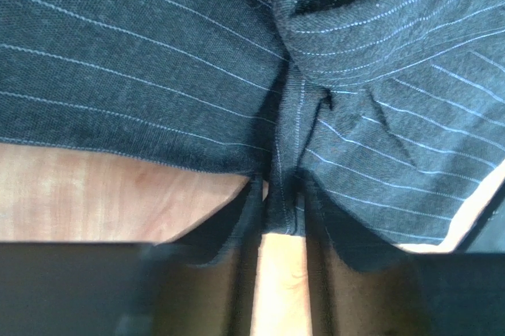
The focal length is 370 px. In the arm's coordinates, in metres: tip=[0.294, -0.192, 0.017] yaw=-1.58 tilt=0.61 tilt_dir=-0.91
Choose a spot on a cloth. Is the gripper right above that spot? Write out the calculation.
Cloth: at (284, 199)
Spot straight below the gripper: (283, 181)
Gap right in the picture ≈ -0.003 m
Gap up in the picture ≈ -0.004 m
Picture right, in the arm's axes = (cos(yaw), sin(yaw)) = (cos(-1.58), sin(-1.58)) = (-0.009, -1.000)
Picture up, in the arm's axes = (-sin(yaw), cos(yaw)) = (1.000, -0.009)
Move = gap right × picture right + gap up × picture up = -0.003 × (-0.009, -1.000) + (-0.004) × (1.000, -0.009) = (-0.004, 0.003) m
Target = tip + move = (0.294, -0.192) + (-0.004, 0.003) = (0.290, -0.189) m
Length of the move = √((-0.004)² + 0.003²) = 0.005 m
Lined up (within 0.02 m)? 0.005 < 0.02, so yes
